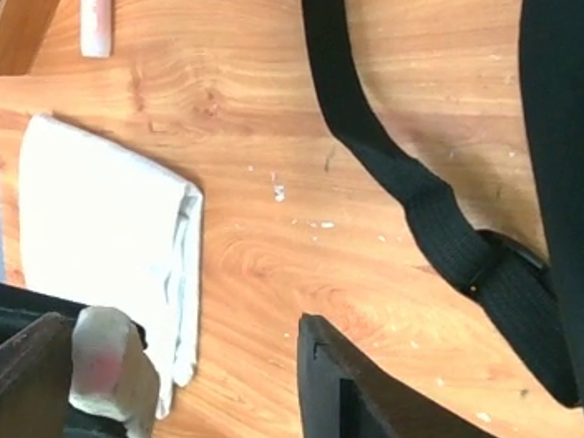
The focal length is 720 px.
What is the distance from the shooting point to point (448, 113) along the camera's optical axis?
0.33 metres

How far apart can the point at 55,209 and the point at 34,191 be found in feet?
0.13

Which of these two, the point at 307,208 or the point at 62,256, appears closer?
the point at 307,208

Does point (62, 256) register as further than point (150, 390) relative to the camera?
Yes

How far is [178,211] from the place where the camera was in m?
0.47

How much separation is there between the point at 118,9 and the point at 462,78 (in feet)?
1.01

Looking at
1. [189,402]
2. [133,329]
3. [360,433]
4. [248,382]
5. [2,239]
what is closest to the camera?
[360,433]

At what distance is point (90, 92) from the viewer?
0.58 meters

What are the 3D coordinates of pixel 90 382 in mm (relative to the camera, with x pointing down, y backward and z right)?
(35, -146, -43)

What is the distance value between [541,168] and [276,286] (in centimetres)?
22.7

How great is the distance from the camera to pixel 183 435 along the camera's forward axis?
0.54m

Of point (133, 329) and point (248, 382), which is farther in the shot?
point (248, 382)

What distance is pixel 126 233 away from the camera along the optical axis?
0.52 m

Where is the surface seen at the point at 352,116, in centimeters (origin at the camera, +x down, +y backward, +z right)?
(-4.9, -34.8, 2.8)

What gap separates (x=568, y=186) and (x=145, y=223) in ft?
1.11

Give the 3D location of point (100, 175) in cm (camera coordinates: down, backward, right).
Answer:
(-3.4, -54.8, -15.1)

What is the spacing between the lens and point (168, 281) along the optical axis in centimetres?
49.4

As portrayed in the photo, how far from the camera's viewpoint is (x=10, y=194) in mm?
743

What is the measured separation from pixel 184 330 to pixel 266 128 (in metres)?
0.17

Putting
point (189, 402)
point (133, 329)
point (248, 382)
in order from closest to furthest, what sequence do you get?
point (133, 329)
point (248, 382)
point (189, 402)

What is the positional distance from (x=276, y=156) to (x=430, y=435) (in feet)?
1.11

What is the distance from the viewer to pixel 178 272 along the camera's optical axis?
1.608 feet

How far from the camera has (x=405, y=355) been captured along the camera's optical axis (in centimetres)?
36.4
